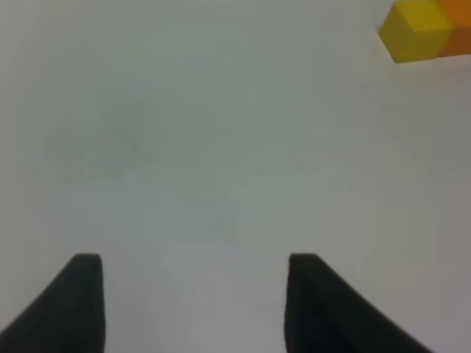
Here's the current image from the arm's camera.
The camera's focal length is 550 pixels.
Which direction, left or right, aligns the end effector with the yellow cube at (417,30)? Right
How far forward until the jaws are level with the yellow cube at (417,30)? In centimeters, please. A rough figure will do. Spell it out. Thirty-seven centimetres
